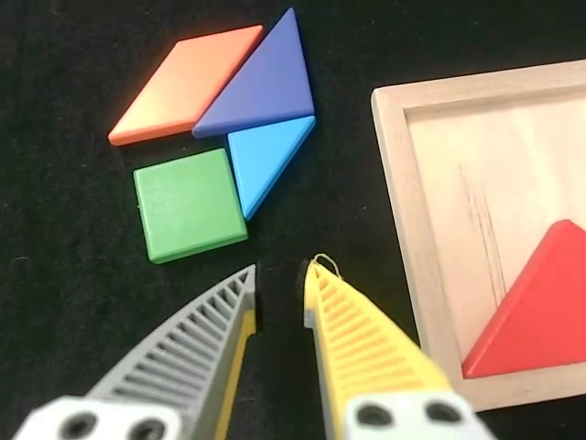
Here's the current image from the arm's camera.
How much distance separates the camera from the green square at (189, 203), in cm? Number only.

14.6

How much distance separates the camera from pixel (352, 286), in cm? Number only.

15.0

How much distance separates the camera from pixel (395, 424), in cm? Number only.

7.4

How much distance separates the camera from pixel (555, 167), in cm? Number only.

16.0

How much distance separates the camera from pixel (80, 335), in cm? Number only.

14.5

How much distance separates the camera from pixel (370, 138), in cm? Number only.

16.3

